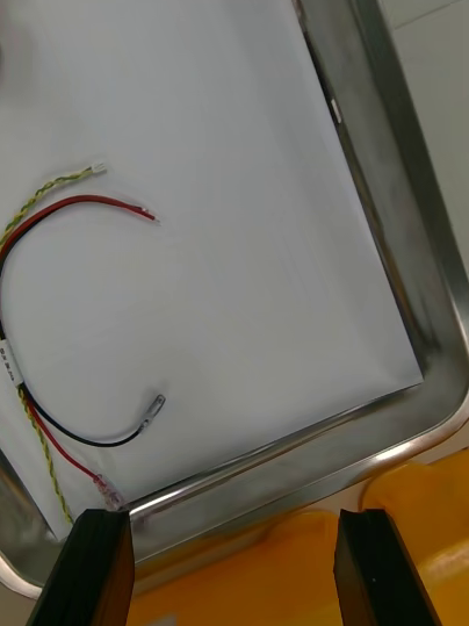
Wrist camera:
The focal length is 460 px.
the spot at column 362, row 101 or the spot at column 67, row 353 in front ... the spot at column 362, row 101
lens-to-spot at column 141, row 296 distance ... 21.6 centimetres
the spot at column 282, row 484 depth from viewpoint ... 22.9 centimetres
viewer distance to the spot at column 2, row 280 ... 20.7 centimetres
